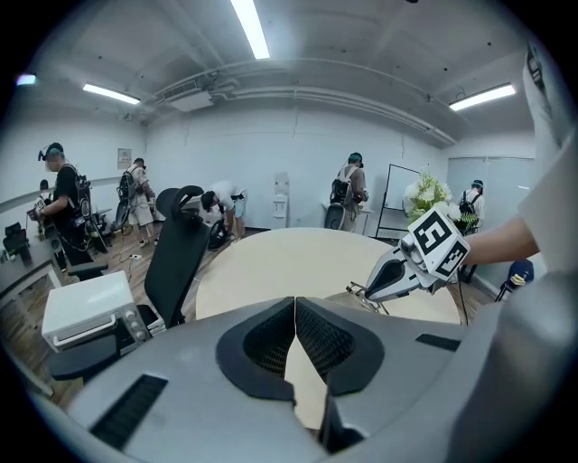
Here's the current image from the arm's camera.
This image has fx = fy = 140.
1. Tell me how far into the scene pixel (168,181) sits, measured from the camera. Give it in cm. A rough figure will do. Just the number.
263
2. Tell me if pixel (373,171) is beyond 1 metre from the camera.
Yes
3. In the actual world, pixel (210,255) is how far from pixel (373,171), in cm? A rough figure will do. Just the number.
340
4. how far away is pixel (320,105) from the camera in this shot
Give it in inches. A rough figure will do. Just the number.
82
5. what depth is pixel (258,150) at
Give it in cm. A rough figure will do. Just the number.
244
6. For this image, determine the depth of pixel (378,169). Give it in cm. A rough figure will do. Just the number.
241
